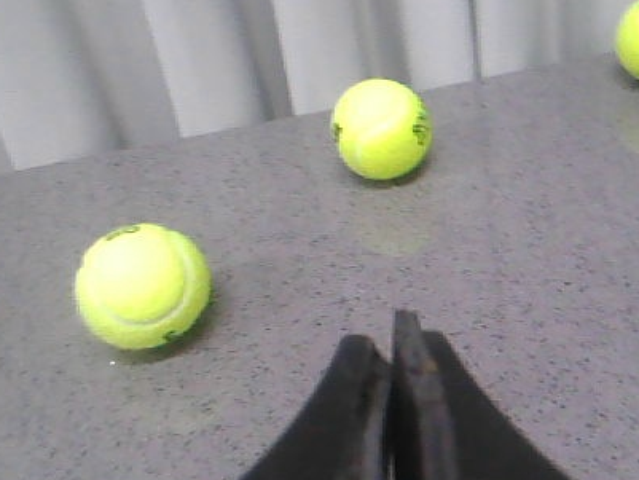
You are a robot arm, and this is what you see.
Tell me how far into the scene point (325, 437) sits, measured from the camera. -> Point (325, 437) sits about 3.4 in away.
What is the Euclidean distance between point (564, 86) and point (196, 463)? -> I get 16.1 in.
point (392, 21) vs point (528, 365), which is further away -> The more distant is point (392, 21).
